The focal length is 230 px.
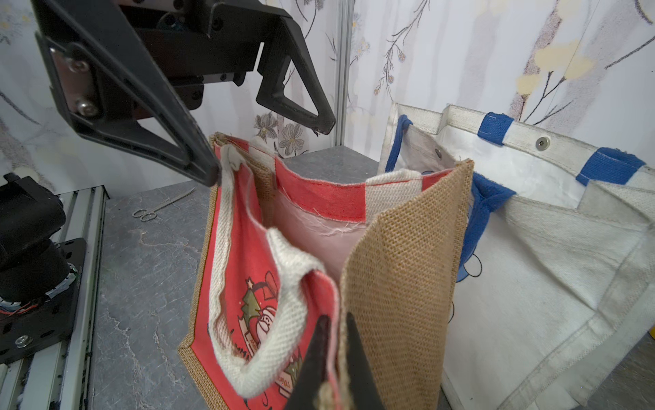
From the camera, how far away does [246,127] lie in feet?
2.37

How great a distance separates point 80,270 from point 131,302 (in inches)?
4.51

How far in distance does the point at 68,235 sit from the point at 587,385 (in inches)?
28.45

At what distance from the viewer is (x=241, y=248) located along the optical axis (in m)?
0.15

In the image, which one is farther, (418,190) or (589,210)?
(589,210)

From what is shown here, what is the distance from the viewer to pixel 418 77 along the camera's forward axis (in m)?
0.64

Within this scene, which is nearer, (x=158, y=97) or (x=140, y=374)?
(x=158, y=97)

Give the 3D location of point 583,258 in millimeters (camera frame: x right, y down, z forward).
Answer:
(161, 36, 148)

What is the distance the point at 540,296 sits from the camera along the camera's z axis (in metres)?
0.17

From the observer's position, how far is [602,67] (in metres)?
0.39

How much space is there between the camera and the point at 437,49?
0.59 metres

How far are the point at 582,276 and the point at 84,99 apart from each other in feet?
0.96

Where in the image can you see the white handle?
(283, 262)

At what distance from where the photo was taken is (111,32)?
0.294 ft

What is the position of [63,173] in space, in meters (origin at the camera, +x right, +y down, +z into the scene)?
(-0.612, -0.053, 0.524)

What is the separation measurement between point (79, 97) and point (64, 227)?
53.7 cm

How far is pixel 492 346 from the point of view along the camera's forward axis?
20.8 centimetres

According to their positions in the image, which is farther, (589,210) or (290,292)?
(589,210)
